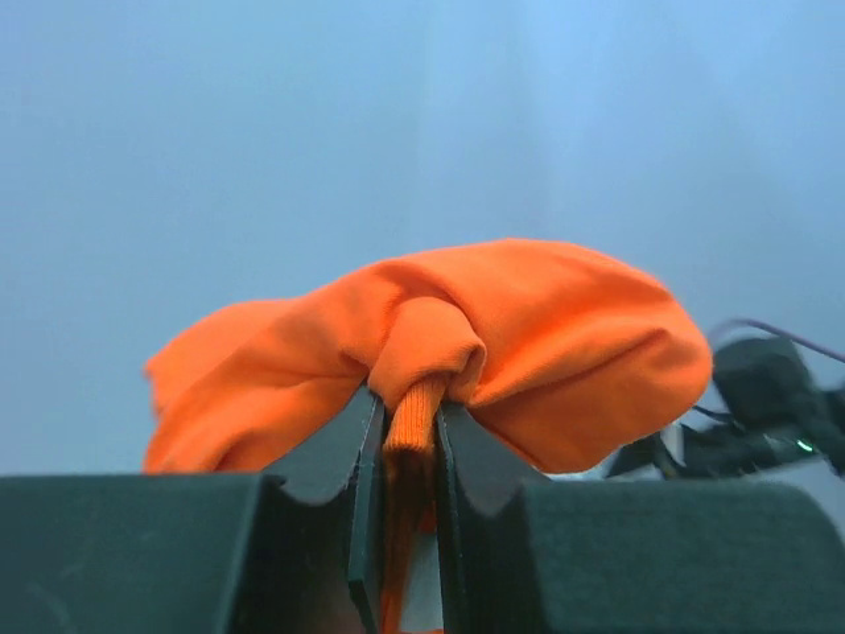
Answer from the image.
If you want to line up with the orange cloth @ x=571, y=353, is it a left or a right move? Right, I think.
